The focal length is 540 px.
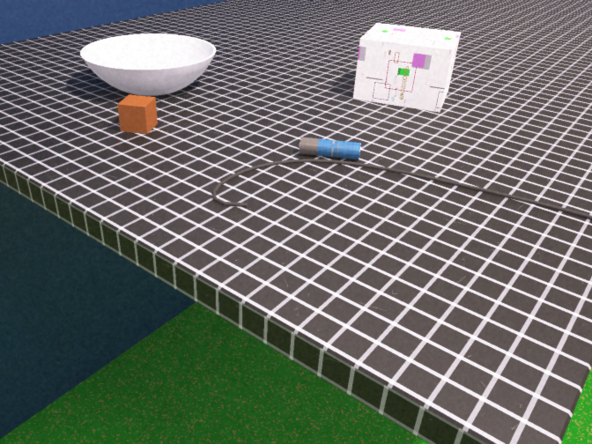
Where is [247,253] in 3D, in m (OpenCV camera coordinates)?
(-0.039, 0.025, 0.436)

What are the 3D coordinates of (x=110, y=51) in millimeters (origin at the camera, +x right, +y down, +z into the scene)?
(-274, -252, 784)

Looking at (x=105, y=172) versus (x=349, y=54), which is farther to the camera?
(x=349, y=54)

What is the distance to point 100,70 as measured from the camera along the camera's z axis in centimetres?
68.3

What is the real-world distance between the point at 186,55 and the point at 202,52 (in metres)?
0.03

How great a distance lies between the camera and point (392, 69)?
0.72m

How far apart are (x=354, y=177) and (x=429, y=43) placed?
25.9cm

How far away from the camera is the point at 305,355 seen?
0.37 m

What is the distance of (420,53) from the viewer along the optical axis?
0.70m

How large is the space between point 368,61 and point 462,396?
1.675ft

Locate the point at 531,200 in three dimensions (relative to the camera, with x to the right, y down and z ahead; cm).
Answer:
(22.4, -2.1, 53.2)

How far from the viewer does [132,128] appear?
0.62 metres

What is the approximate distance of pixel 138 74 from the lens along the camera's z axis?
671 millimetres

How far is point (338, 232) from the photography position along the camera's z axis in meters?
0.47

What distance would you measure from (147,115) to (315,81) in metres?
0.30

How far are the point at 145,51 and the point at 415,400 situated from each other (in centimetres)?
68.2

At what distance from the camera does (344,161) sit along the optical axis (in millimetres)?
582

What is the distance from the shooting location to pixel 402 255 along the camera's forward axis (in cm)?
44.8

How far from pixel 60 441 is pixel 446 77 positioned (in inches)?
45.36
